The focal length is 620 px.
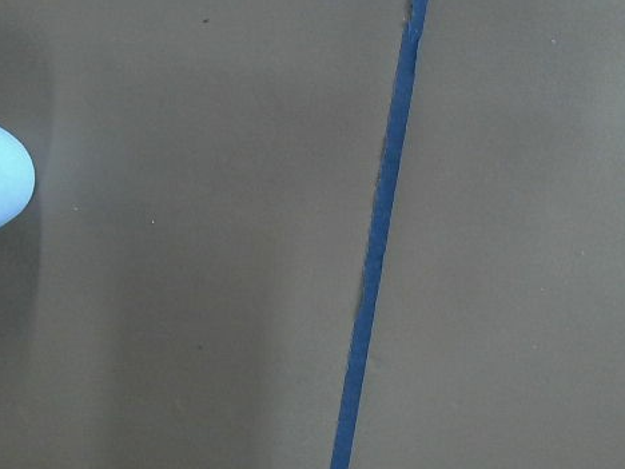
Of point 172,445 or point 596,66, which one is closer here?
point 596,66

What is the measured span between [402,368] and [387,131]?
5.09 inches

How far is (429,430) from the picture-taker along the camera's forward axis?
0.342 meters

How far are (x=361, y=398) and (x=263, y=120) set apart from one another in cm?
16.1

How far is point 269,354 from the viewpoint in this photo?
0.345 meters

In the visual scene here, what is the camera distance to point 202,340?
0.347 meters

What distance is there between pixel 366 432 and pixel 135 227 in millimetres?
170

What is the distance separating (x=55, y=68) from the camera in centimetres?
33.7

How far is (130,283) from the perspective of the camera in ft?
1.138

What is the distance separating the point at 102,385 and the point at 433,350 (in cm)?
18.6

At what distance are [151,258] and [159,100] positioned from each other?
8.6 cm

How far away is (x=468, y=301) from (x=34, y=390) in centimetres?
24.8

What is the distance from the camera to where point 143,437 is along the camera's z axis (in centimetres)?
35.5

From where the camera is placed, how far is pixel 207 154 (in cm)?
33.6

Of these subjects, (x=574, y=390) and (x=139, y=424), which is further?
(x=139, y=424)

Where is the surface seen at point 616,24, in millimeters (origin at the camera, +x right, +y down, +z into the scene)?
(158, -109, 312)

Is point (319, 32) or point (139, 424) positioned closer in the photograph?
point (319, 32)

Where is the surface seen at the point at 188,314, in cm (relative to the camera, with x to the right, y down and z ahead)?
(-6.8, 4.4, 34.6)

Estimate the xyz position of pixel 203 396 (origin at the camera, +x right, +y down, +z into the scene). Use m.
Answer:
(-0.061, 0.090, 0.350)

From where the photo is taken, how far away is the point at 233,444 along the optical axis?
0.352m

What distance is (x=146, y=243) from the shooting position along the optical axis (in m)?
0.344
